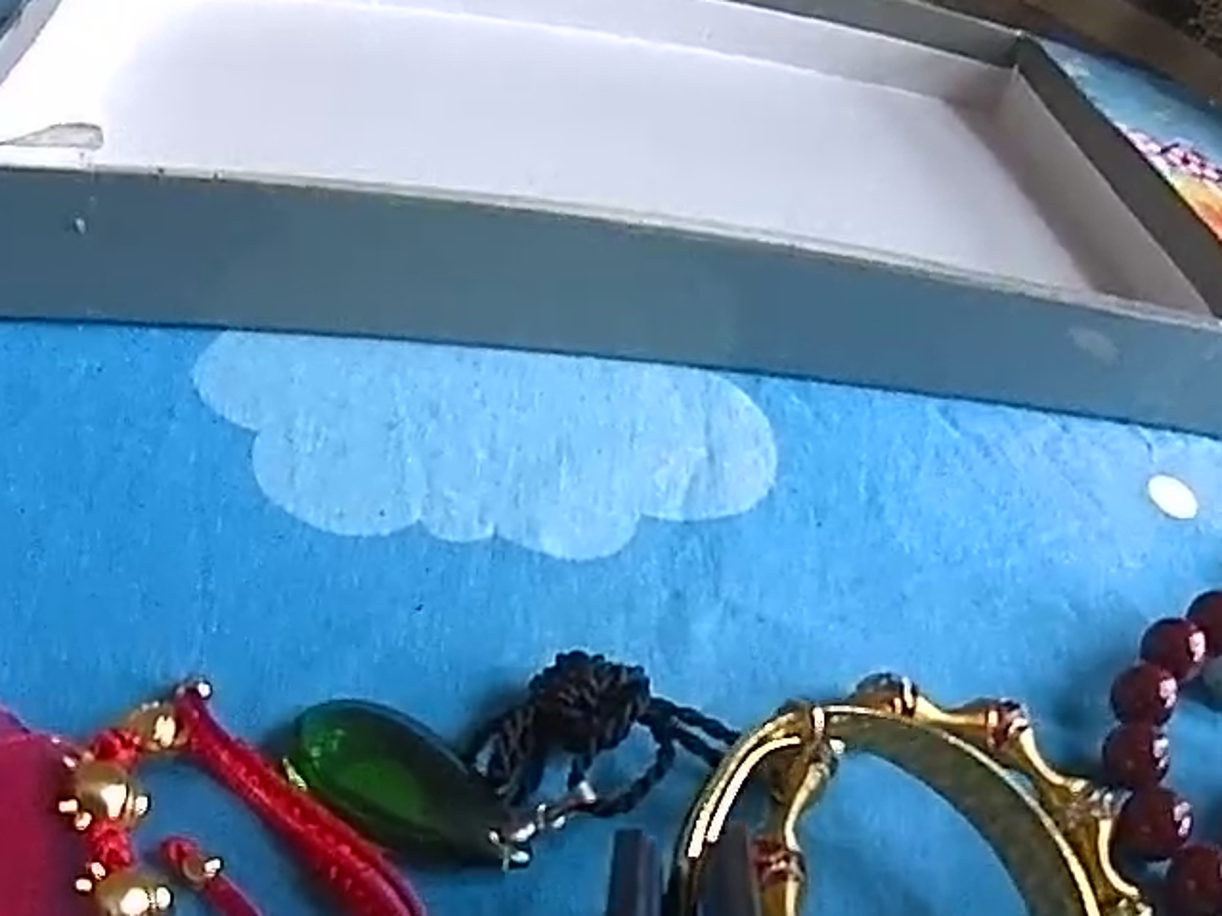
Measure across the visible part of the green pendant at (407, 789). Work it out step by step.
Physical span ≈ 3.2 cm
Edge pixels: (300, 713), (509, 862)
Span in pixels = √((509 - 300)² + (862 - 713)²) = 257 px
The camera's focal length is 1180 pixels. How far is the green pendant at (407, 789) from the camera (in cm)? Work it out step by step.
Depth = focal length · physical span / span in pixels = 1180 · 3.2 / 257 = 14.7 cm
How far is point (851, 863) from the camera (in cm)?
15.9
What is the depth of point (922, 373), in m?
0.233
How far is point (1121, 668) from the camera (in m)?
0.201
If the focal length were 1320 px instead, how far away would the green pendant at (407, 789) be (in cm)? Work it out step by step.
Depth = focal length · physical span / span in pixels = 1320 · 3.2 / 257 = 16.4 cm
